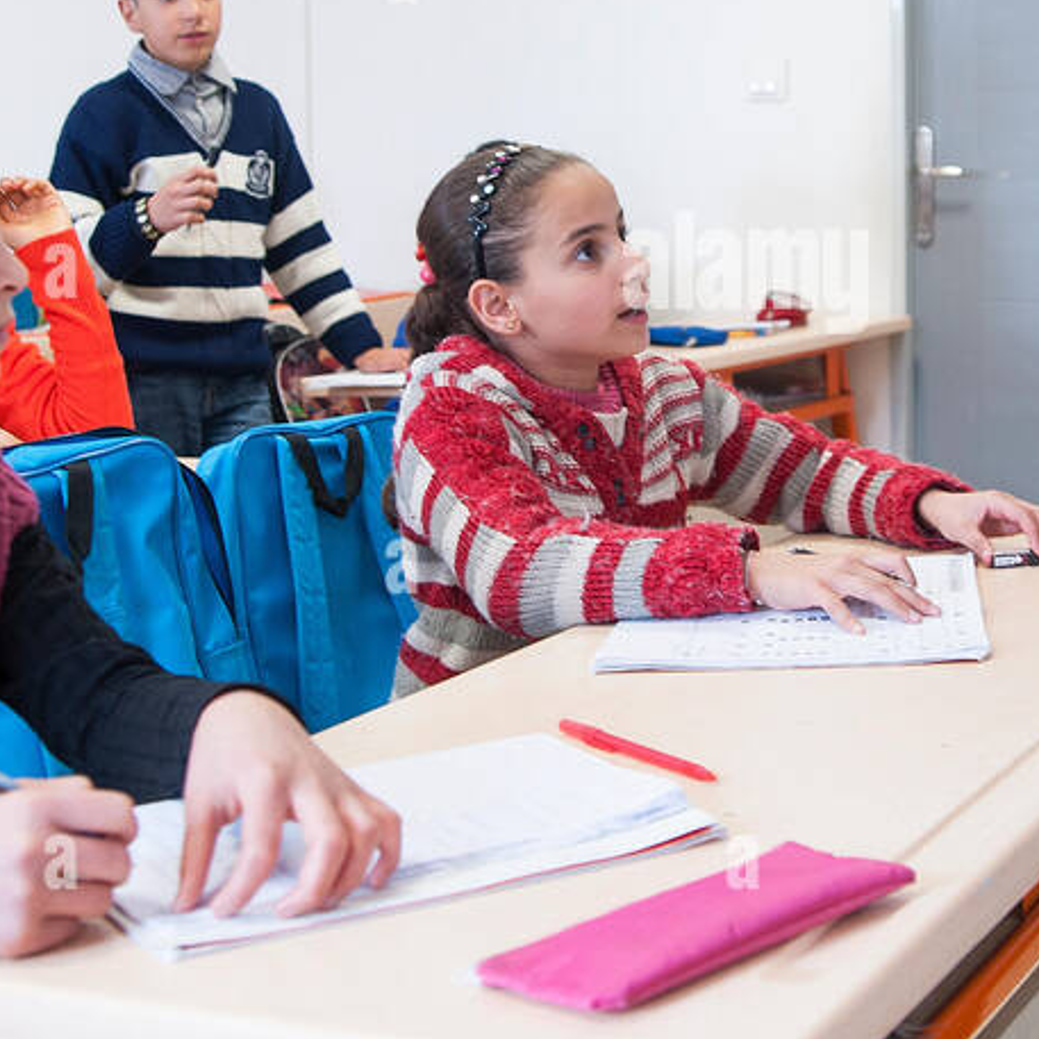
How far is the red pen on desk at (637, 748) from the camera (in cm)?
129.7
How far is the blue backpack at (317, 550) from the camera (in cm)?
211.1
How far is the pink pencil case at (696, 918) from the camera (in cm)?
92.6
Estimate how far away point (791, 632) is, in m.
1.56
